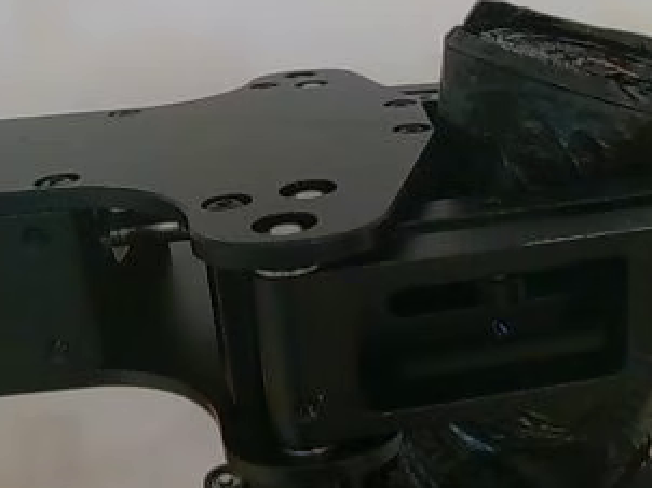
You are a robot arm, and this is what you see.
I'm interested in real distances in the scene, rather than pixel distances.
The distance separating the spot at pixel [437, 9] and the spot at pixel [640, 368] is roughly 189 mm.
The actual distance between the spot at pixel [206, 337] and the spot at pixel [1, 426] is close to 307 mm.
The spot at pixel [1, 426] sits 379 mm from the camera.
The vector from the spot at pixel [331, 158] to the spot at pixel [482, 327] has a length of 30 mm.
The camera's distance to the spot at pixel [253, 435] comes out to 94 mm.
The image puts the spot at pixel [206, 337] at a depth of 105 mm.
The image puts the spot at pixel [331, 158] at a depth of 105 mm.
